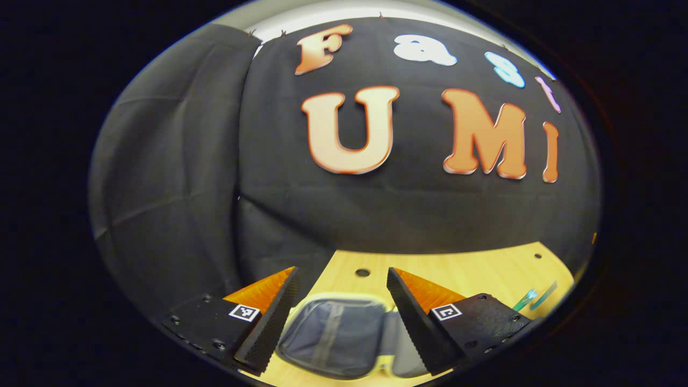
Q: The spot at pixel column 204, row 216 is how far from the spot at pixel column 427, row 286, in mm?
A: 731 millimeters
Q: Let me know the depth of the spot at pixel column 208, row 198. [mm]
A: 525 millimeters
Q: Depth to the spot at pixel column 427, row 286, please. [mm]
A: 99 millimeters
